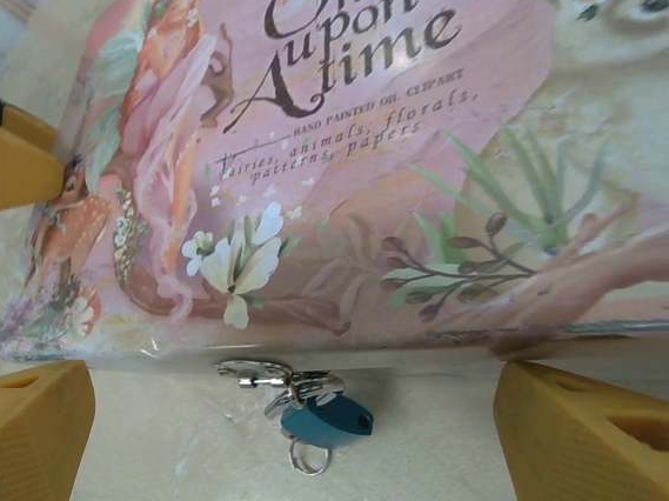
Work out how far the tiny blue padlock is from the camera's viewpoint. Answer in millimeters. Roughly 147 mm.
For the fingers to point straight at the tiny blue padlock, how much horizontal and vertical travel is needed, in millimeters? Right 12 mm, down 53 mm.
